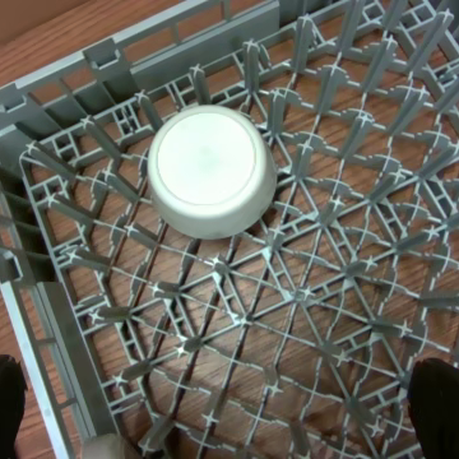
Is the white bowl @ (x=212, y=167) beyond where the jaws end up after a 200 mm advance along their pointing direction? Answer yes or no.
yes
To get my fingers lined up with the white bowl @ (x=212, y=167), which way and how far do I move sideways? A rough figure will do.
4 mm to the left
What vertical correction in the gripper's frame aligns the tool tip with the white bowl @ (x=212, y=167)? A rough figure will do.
24 mm down
